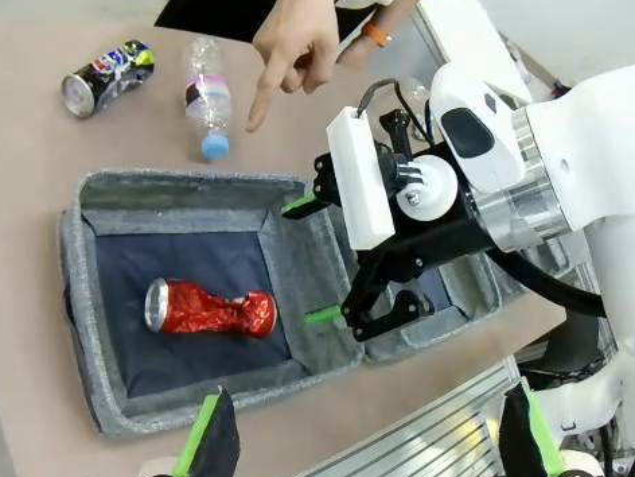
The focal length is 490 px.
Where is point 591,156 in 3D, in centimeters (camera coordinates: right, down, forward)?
(15.6, -4.9, 24.8)

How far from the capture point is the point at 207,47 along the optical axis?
591mm

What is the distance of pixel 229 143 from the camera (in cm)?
62.2

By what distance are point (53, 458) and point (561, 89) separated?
3.10m

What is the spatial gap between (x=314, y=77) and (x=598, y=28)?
3.30 metres

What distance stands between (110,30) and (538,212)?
1.831ft

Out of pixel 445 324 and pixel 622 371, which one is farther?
pixel 622 371

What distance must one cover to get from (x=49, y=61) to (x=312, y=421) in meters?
0.53

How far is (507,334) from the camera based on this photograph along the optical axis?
35.02 inches

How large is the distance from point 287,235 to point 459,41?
1082 mm

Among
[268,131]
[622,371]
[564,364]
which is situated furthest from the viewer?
[564,364]

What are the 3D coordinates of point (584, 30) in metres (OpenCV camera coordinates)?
(1.808, -1.473, 2.810)

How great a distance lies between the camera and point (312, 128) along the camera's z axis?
2.431ft

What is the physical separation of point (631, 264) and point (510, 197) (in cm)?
10.1

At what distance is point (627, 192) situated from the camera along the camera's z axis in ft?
0.80

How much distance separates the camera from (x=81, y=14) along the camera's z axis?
1.60m

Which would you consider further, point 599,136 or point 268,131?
point 268,131

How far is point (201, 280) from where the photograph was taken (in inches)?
20.27

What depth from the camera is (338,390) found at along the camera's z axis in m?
0.58

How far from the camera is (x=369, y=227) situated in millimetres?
252

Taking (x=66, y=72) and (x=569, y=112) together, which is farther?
(x=66, y=72)

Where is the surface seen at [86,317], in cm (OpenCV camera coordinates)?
(-17.9, 5.8, 34.5)

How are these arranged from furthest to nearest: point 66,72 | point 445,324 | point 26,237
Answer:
point 445,324
point 66,72
point 26,237
